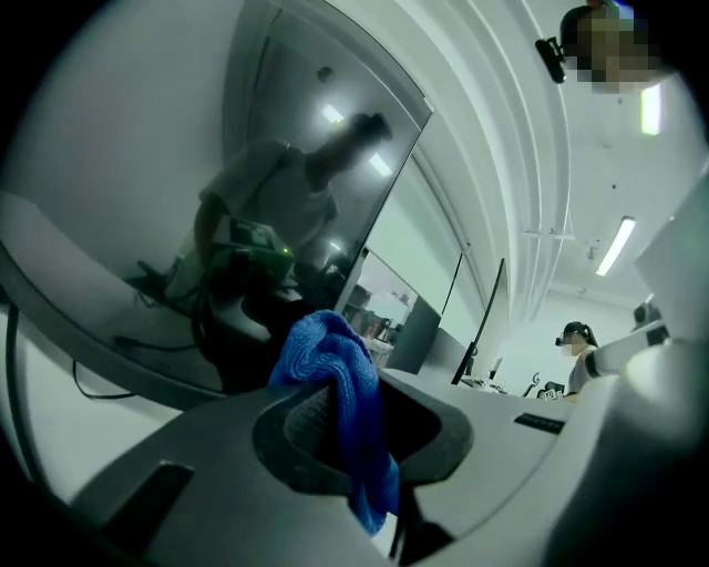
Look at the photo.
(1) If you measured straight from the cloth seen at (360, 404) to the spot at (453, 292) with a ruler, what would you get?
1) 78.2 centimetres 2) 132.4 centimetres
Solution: 2
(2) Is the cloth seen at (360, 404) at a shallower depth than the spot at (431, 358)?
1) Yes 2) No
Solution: 1
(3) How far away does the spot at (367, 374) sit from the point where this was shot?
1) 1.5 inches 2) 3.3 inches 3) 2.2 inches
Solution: 2
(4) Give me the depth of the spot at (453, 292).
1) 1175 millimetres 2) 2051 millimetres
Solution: 1
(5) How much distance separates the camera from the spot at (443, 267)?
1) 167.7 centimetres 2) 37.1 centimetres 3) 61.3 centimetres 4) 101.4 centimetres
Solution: 4
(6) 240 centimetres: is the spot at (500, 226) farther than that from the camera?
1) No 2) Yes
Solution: 1
